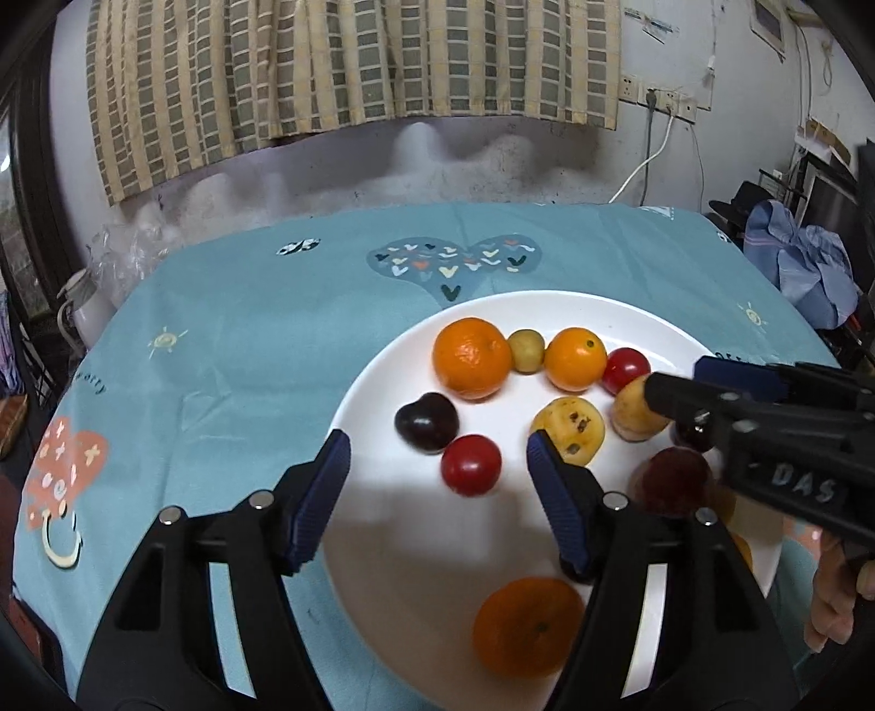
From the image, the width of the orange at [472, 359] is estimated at 0.044 m.
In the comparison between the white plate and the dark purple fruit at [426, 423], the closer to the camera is the white plate.
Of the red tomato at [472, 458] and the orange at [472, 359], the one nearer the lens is the red tomato.
